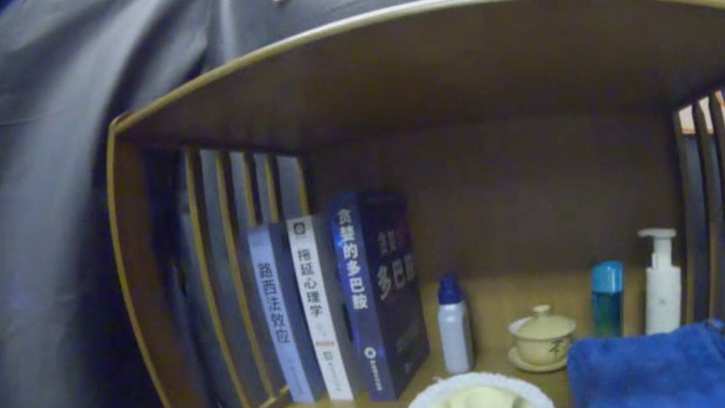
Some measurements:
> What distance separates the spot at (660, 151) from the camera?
17.3 in.
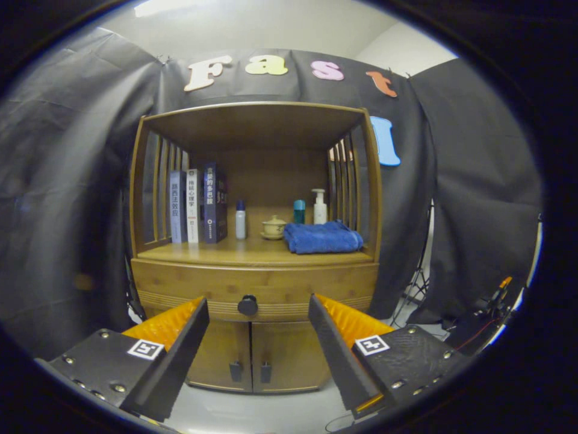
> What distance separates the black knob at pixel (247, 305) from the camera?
12.6 in.
